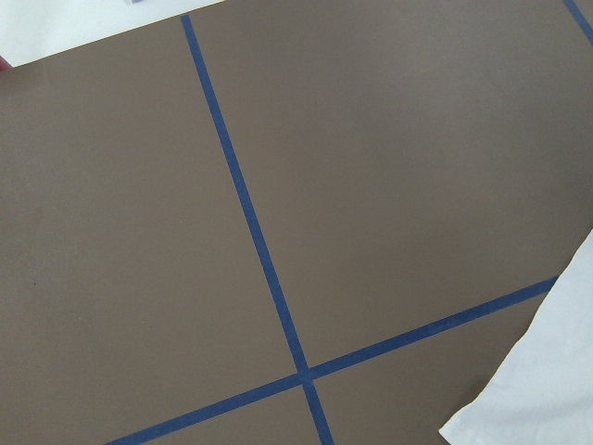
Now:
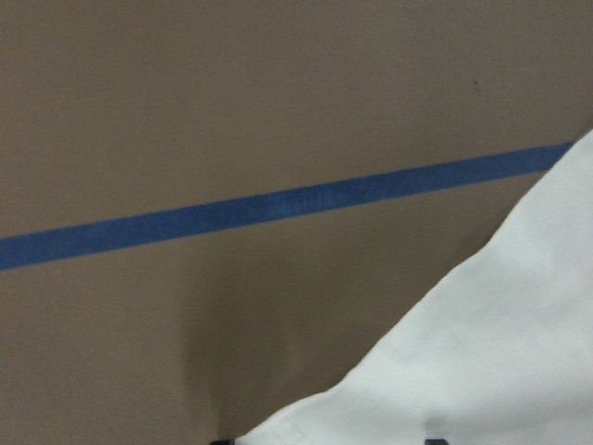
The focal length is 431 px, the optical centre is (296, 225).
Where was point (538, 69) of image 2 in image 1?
[532, 247]
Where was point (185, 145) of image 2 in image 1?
[391, 311]
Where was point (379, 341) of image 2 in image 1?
[489, 380]
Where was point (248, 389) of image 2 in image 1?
[438, 408]
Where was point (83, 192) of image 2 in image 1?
[359, 336]
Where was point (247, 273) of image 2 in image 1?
[426, 358]
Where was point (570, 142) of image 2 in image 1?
[557, 276]
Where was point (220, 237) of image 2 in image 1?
[412, 345]
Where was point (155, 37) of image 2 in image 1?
[372, 273]
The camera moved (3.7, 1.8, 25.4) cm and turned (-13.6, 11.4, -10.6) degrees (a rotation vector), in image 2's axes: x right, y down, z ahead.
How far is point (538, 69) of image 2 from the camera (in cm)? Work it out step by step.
Match in image 1: (532, 247)
Lens distortion: small
Without the rotation = (532, 247) rotated by (13.6, -11.4, 10.6) degrees = (433, 179)
Parallax in y = 179 - 69 = 110 px
Pixels from centre = 179 - 225 = -46 px
Depth = (focal length × move down - pixels from centre × move ahead) / parallax = (431 × 1.8 - (-46) × 25.4) / 110 = (775.8 - (-1168.4)) / 110 = 1944.2 / 110 = 17.7 cm
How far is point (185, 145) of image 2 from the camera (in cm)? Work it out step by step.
Match in image 1: (391, 311)
Lens distortion: small
Without the rotation = (391, 311) rotated by (13.6, -11.4, 10.6) degrees = (295, 215)
Parallax in x = 295 - 185 = 110 px
Pixels from centre = 295 - 296 = -1 px
Depth = (focal length × move right - pixels from centre × move ahead) / parallax = (431 × 3.7 - (-1) × 25.4) / 110 = (1594.7 - (-25.4)) / 110 = 1620.1 / 110 = 14.7 cm
